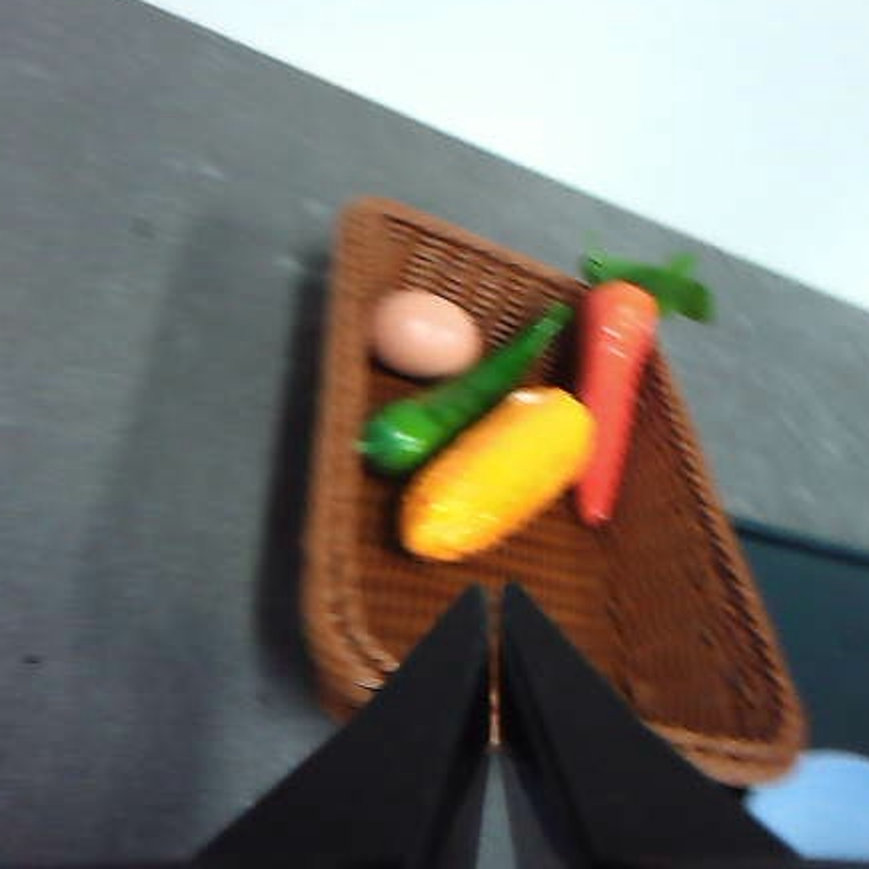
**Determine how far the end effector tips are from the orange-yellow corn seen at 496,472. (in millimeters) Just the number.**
253

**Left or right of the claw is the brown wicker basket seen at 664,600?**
right

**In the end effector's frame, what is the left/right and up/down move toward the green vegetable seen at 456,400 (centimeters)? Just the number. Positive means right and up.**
[-1.9, -8.1]

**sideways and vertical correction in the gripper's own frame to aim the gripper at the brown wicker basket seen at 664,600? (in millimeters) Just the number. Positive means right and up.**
[75, -159]

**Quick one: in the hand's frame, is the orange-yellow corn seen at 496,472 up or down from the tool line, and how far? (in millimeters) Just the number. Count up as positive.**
-93

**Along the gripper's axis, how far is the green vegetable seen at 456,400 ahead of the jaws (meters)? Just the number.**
0.288

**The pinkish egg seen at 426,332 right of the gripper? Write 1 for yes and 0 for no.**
0

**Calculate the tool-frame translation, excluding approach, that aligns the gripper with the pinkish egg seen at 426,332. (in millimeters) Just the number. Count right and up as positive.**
[-34, -58]

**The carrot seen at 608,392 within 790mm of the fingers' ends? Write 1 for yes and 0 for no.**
1

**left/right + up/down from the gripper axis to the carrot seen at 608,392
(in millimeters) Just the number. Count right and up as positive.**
[57, -93]

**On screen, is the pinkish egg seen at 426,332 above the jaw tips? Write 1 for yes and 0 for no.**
1

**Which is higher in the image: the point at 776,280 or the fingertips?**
the point at 776,280

